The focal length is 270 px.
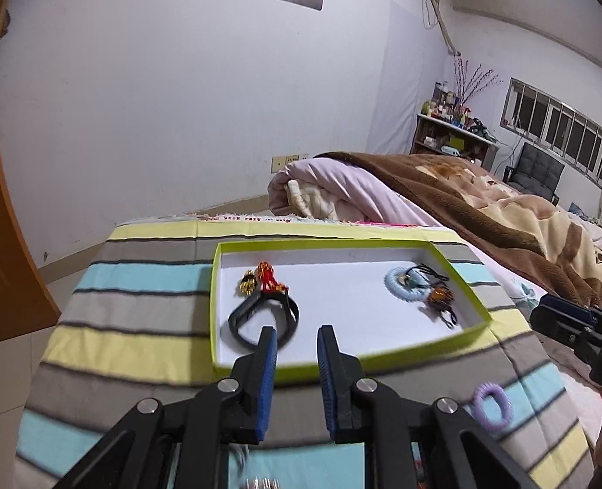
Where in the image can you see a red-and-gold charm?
[267, 281]

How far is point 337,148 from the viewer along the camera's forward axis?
5.406ft

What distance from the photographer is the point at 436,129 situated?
2.112 metres

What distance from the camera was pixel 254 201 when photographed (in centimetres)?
143.7

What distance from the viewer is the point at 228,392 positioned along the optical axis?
0.069 m

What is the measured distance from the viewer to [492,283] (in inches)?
13.15

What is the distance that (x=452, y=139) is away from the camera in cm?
205.2

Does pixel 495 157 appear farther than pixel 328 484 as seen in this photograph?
Yes

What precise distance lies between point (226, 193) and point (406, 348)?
4.125 feet

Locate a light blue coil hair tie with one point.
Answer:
[395, 283]

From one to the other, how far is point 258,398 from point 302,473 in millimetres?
122

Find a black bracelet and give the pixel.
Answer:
(235, 324)

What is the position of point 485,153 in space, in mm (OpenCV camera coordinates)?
(1534, -794, 1755)

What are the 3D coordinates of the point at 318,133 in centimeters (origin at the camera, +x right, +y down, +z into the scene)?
(10.6, -65.9, 148.6)

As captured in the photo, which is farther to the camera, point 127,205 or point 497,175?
point 497,175

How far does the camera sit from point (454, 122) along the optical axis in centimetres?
199.4

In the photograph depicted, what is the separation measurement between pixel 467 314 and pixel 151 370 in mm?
330

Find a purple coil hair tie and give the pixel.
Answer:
[491, 405]

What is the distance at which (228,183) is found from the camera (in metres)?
1.290

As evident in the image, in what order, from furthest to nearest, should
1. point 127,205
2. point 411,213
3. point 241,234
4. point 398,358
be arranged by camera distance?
point 127,205
point 411,213
point 241,234
point 398,358

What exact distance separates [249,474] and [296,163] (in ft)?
2.188
